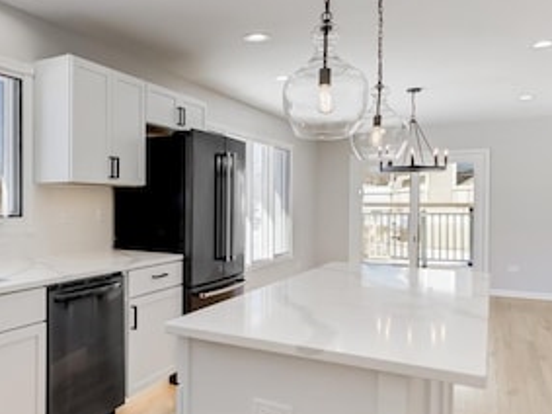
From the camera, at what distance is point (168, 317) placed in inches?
142

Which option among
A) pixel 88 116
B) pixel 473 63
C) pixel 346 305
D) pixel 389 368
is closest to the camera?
pixel 389 368

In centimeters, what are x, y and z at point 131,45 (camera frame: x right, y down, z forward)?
(-111, -123, 401)

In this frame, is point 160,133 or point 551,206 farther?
point 551,206

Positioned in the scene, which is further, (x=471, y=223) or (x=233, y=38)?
(x=471, y=223)

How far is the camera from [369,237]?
29.3ft

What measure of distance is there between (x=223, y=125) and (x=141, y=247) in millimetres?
2261

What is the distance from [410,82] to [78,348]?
4.18 metres

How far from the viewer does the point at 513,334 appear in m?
5.89

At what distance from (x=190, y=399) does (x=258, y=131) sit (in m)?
5.17

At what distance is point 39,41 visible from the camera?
3.28m

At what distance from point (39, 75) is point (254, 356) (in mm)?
2409

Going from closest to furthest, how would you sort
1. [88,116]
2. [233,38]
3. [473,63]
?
1. [88,116]
2. [233,38]
3. [473,63]

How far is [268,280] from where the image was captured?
22.5 feet

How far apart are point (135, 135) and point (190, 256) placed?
0.92 metres

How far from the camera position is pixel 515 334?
19.3 feet

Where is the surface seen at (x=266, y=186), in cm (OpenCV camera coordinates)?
(-18, -26, 708)

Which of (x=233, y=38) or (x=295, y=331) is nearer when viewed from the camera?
(x=295, y=331)

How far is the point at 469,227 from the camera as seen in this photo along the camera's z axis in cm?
852

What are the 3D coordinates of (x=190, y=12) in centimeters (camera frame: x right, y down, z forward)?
(-56, -122, 338)

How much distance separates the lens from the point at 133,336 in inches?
126

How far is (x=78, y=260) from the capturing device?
326 centimetres

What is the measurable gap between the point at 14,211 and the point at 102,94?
926 millimetres
